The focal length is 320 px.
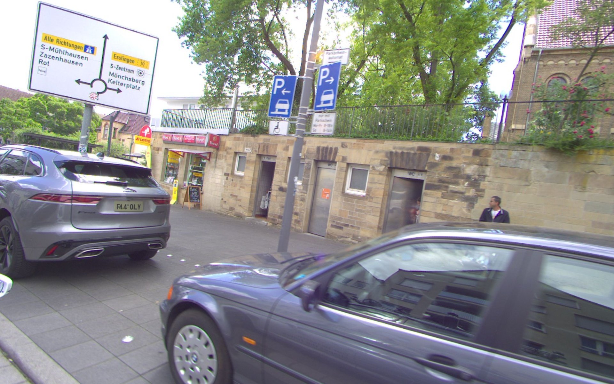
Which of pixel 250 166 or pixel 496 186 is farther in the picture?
pixel 250 166

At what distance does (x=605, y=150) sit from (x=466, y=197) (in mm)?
2771

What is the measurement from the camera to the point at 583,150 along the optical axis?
6.16 meters

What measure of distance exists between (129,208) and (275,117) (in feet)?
7.84

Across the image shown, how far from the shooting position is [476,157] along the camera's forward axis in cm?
737

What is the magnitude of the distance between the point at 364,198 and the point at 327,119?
4.99 meters

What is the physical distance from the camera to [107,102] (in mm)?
7817

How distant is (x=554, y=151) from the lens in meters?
6.50

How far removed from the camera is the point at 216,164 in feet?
44.2

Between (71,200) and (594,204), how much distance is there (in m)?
8.64

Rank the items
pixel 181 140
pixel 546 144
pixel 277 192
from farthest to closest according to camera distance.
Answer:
pixel 181 140 > pixel 277 192 > pixel 546 144

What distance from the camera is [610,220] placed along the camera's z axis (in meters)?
5.92

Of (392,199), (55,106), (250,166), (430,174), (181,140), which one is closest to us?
(430,174)

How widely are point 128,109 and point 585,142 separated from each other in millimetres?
10220

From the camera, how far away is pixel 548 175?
6.52 metres

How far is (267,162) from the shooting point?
41.6ft

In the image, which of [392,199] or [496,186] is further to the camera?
[392,199]

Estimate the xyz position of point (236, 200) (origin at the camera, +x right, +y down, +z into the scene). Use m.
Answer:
(-2.83, -0.01, 12.45)

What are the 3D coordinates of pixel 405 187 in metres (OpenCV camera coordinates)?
(2.70, -0.34, 8.83)

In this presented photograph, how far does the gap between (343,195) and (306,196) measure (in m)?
1.41

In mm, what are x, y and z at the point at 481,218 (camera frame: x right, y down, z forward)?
(3762, 381, 6859)

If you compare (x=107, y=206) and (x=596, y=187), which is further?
(x=596, y=187)

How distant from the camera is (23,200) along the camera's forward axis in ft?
12.2
